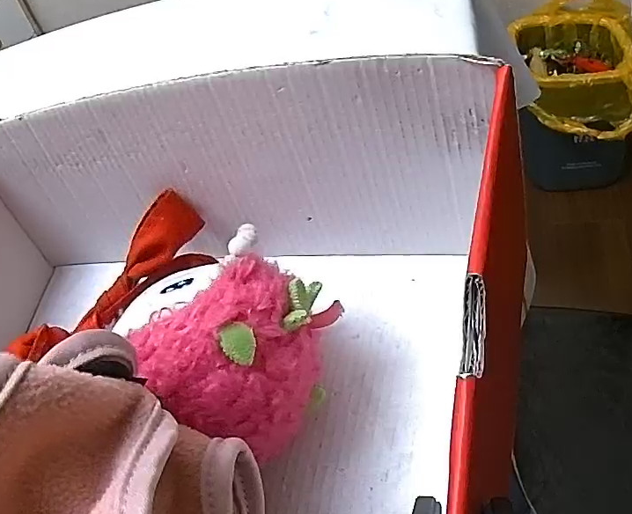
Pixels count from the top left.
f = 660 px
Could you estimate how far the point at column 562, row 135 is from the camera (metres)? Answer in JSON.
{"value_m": 1.137}

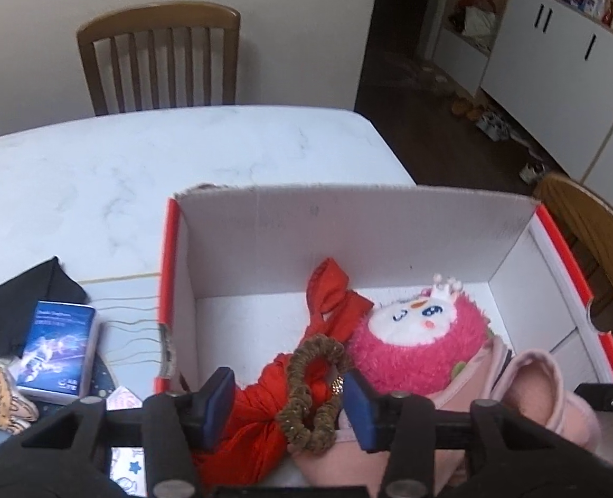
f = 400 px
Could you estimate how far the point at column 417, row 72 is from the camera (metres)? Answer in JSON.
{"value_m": 2.509}

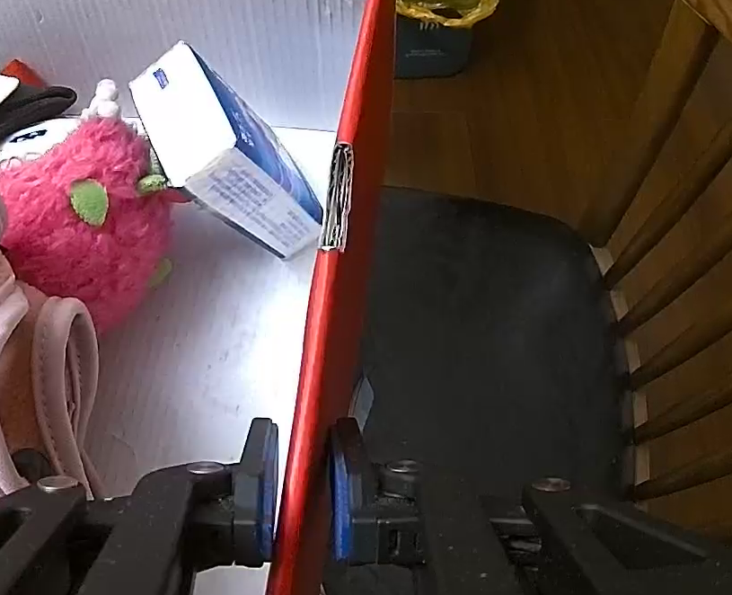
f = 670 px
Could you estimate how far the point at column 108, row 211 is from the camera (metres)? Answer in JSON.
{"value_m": 0.194}

